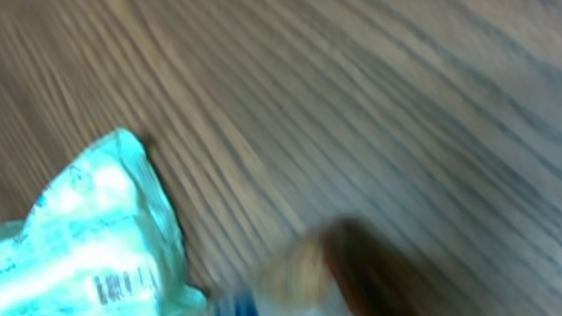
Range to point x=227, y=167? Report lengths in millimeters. Roughly 208mm.
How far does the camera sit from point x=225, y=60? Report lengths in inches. Looks like 8.3in.
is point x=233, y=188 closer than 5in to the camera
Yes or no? No
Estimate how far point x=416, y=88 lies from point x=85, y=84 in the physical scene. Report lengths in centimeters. About 14.7cm.
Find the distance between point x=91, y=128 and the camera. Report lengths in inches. Point x=91, y=128 sits about 9.0in away.
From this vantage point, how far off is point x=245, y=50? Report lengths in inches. It's roughly 8.2in from the lens.
